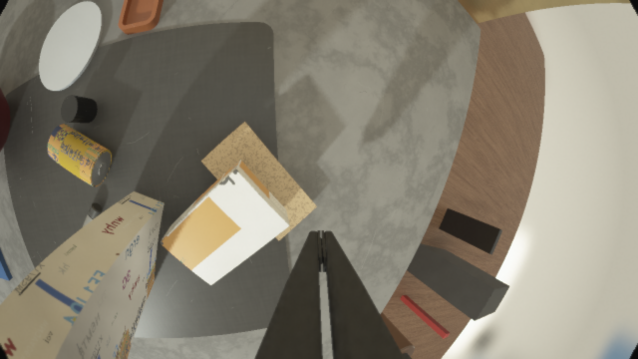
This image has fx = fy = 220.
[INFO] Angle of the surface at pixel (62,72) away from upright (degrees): 90
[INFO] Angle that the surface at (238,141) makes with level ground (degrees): 0
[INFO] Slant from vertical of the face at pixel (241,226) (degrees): 81
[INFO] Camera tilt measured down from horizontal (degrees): 66
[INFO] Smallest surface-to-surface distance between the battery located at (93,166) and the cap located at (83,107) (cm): 0.7
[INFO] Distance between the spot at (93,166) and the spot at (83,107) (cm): 5.0
